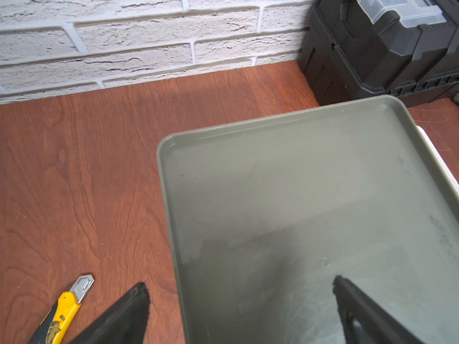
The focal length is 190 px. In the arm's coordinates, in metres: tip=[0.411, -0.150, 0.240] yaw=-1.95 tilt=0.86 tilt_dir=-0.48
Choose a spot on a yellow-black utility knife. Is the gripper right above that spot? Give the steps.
Yellow-black utility knife: pixel (52, 328)
Going straight down, the gripper lands at: (239, 281)
Offset right in the picture ≈ -0.220 m
Offset up in the picture ≈ -0.064 m
Picture right, in the arm's axes = (cos(yaw), sin(yaw)) = (cos(-1.95), sin(-1.95)) = (-0.370, -0.929)
Picture up, in the arm's axes = (-sin(yaw), cos(yaw)) = (0.929, -0.370)
Move = offset right × picture right + offset up × picture up = -0.220 × (-0.370, -0.929) + (-0.064) × (0.929, -0.370) = (0.022, 0.228) m
Target = tip + move = (0.411, -0.150) + (0.022, 0.228) = (0.433, 0.078) m
Length of the move = √(0.022² + 0.228²) = 0.229 m
Lined up (within 0.02 m)? 0.229 ≥ 0.02, so no
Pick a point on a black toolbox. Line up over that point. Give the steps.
Black toolbox: pixel (362, 59)
Going straight down, the gripper lands at: (239, 281)
Offset right in the picture ≈ 0.199 m
Offset up in the picture ≈ 0.289 m
Picture right, in the arm's axes = (cos(yaw), sin(yaw)) = (cos(-1.95), sin(-1.95)) = (-0.370, -0.929)
Picture up, in the arm's axes = (-sin(yaw), cos(yaw)) = (0.929, -0.370)
Move = offset right × picture right + offset up × picture up = 0.199 × (-0.370, -0.929) + 0.289 × (0.929, -0.370) = (0.195, -0.292) m
Target = tip + move = (0.411, -0.150) + (0.195, -0.292) = (0.606, -0.442) m
Length of the move = √(0.195² + (-0.292)²) = 0.351 m
Lined up to begin with (within 0.02 m)? 0.351 ≥ 0.02, so no
